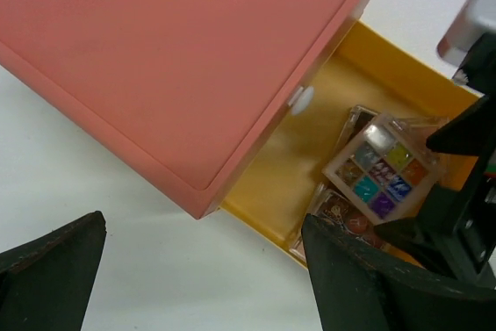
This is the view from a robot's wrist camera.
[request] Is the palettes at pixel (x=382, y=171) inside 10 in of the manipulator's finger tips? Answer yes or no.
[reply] Yes.
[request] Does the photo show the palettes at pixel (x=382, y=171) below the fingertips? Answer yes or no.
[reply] No.
